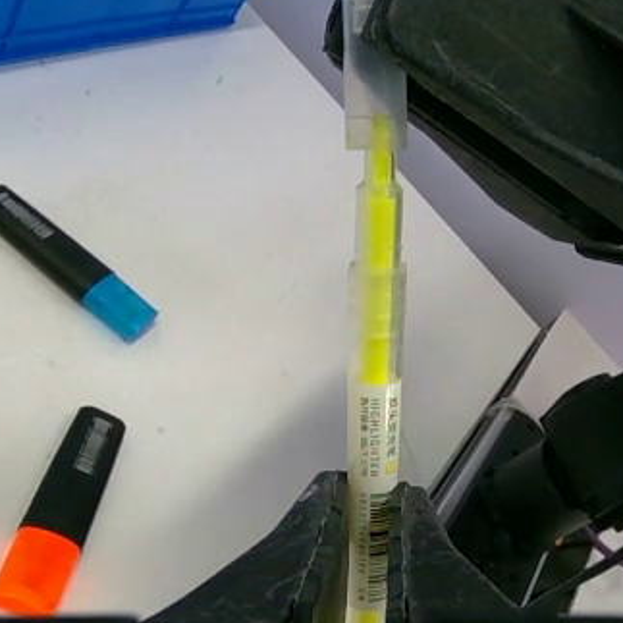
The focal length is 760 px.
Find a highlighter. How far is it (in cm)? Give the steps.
Position in the image: (51, 533)
Endpoints: (31, 501), (90, 526)
Size in the image = √((90 − 31)² + (526 − 501)²) = 64 px
Actual size ≈ 2.6 cm
Depth = focal length × actual size / size in the image = 760 × 2.6 / 64 = 30.9 cm
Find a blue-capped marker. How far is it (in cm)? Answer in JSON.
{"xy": [18, 222], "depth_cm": 38.9}
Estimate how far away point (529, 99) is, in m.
0.119
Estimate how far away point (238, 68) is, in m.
0.621
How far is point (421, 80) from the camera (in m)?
0.112
